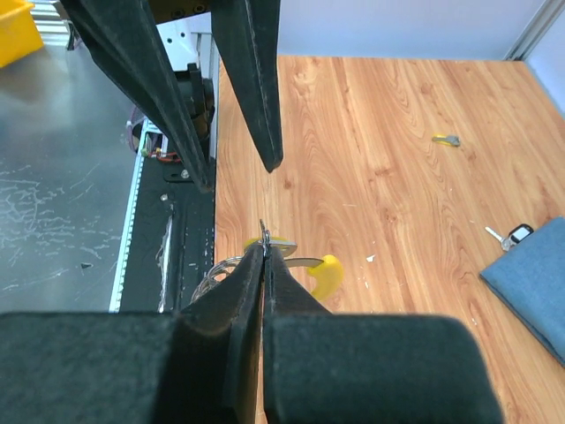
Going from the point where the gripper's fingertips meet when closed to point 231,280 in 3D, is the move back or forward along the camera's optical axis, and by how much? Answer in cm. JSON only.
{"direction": "back", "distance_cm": 4.7}

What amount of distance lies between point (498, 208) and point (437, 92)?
29.0 cm

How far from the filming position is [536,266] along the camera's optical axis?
1.640 feet

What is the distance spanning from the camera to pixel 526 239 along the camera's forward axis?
0.526 m

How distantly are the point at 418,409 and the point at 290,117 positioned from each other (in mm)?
649

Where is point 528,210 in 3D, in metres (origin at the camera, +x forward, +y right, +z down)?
(0.575, 0.421, 0.001)

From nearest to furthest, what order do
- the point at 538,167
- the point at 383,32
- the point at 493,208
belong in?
the point at 493,208
the point at 538,167
the point at 383,32

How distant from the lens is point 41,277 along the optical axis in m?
0.450

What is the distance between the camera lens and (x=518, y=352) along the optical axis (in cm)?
45.0

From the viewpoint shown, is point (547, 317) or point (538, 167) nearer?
point (547, 317)

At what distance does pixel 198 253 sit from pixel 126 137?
257mm

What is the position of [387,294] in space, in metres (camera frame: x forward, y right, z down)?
(0.478, 0.151, 0.118)

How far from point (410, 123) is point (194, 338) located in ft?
2.301

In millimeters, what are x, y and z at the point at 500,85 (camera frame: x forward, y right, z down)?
(751, 487, -276)

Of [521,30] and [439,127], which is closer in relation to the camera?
[439,127]

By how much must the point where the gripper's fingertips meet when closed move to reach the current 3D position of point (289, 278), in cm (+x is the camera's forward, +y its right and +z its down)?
(-4.4, 0.9, 0.1)

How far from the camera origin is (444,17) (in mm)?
758

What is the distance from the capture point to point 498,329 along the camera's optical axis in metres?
0.464

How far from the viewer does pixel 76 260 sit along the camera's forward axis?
1.528 ft

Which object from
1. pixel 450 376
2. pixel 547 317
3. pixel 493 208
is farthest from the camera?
pixel 493 208

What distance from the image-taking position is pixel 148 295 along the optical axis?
45.0 cm

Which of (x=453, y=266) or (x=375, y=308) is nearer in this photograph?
(x=375, y=308)

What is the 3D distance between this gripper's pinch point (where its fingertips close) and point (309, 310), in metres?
0.070

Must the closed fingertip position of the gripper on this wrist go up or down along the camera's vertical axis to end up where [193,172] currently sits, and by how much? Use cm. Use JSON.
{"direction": "up", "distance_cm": 3.4}

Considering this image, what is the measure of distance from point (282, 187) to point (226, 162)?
10.4cm

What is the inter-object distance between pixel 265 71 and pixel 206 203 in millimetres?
426

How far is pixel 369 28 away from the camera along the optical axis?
2.516 feet
